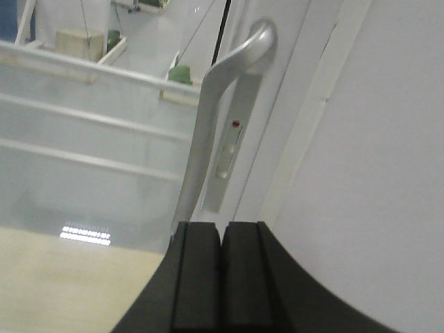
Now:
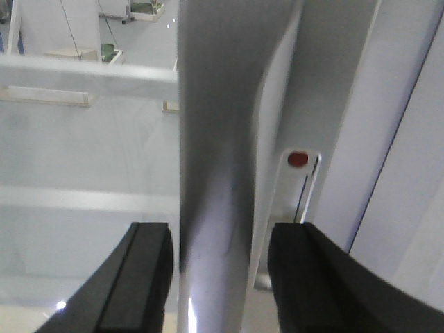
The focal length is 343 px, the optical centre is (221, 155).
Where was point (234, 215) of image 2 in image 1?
[207, 124]
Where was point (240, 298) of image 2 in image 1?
[205, 157]
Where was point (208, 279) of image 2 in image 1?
[196, 146]
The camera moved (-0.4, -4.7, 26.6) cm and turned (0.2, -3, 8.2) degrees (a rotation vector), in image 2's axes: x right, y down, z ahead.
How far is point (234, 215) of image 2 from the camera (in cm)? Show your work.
Match in image 1: (207, 124)
Lens distortion: small
With the camera's turn undone = (207, 124) rotated by (-0.2, 3, -8.2) degrees = (221, 126)
Shift in y = 126 − 215 = -89 px
Pixels from centre = 126 − 155 = -29 px
Depth = (focal length × move down − pixels from centre × move ahead) / shift = (343 × (-4.7) − (-29) × 26.6) / (-89) = (-1612.1 − (-771.4)) / (-89) = -840.7 / (-89) = 9.4 cm
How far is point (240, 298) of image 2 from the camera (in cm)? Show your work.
Match in image 1: (205, 157)
Lens distortion: small
With the camera's turn undone = (205, 157) rotated by (-0.2, 3, -8.2) degrees = (223, 159)
Shift in y = 159 − 298 = -139 px
Pixels from centre = 159 − 155 = 4 px
Depth = (focal length × move down − pixels from centre × move ahead) / shift = (343 × (-4.7) − 4 × 26.6) / (-139) = (-1612.1 − 106.4) / (-139) = -1718.5 / (-139) = 12.4 cm
